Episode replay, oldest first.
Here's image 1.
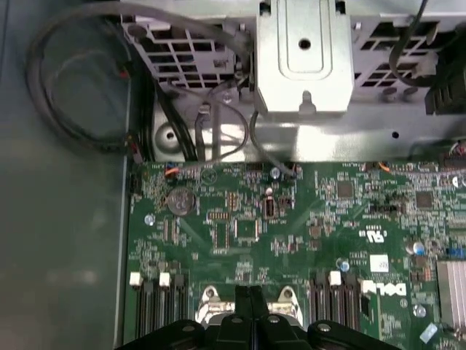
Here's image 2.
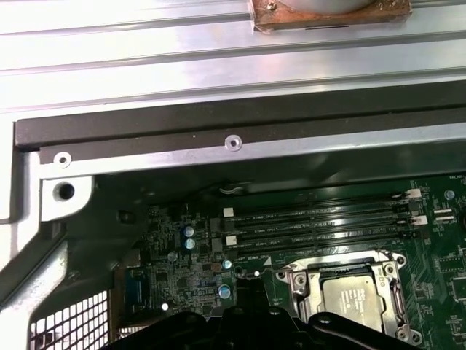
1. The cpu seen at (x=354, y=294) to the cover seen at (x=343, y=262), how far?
approximately 24 millimetres
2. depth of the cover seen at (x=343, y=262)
approximately 220 millimetres
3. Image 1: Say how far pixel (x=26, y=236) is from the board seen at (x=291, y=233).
approximately 160 millimetres
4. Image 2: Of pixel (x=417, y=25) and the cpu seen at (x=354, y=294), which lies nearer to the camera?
the cpu seen at (x=354, y=294)
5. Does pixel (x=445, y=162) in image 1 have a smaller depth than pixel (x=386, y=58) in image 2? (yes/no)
yes
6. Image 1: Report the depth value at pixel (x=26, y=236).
approximately 118 millimetres
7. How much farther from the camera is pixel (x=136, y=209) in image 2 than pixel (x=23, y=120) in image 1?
48 millimetres
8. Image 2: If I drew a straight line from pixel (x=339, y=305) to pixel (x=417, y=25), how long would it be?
approximately 280 millimetres
